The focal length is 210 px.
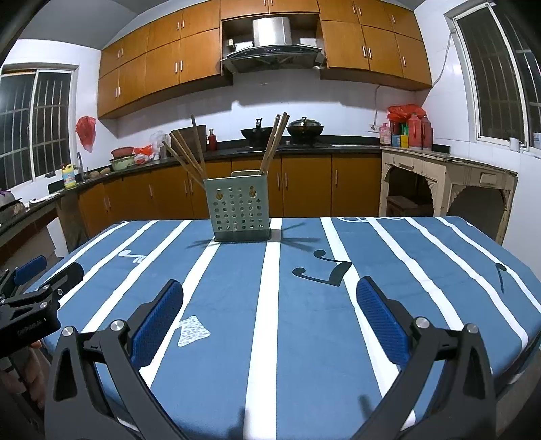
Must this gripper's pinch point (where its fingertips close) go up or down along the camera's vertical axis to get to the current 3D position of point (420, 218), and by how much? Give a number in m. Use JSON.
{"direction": "up", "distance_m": 0.039}

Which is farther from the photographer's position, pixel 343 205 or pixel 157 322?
pixel 343 205

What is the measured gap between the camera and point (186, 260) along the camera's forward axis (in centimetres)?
39.6

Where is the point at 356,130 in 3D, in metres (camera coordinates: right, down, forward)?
(0.882, -0.915, 1.876)

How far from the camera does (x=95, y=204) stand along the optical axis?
4.275ft

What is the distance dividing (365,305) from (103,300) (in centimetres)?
39.1

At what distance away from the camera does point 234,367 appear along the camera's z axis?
181mm

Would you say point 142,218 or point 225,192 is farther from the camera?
point 142,218

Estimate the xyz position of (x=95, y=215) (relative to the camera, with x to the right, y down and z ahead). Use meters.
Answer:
(-1.471, -0.033, 1.299)

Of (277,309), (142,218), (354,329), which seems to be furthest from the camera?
(142,218)

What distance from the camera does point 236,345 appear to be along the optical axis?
210mm

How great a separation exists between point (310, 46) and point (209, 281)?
1.826 meters

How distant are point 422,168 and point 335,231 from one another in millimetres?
786

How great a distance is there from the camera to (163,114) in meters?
1.957

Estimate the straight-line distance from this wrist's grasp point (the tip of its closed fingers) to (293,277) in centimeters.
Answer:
21.5

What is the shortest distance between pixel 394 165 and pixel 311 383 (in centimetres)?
140.0

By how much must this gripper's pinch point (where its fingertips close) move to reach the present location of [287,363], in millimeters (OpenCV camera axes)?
(17, 117, 55)

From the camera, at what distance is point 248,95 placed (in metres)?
1.847

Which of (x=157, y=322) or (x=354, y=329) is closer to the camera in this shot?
(x=157, y=322)

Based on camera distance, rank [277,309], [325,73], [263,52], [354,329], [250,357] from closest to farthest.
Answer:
[250,357] < [354,329] < [277,309] < [263,52] < [325,73]

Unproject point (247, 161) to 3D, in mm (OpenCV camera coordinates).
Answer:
(-171, -442, 1535)

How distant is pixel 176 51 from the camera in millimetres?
1360

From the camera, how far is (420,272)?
296mm

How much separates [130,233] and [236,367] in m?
0.533

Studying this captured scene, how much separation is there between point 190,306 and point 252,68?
6.947ft

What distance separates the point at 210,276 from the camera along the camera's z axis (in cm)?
34.5

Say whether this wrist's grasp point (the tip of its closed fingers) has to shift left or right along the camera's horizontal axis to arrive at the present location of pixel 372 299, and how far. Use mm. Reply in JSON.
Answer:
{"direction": "right", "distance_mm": 49}
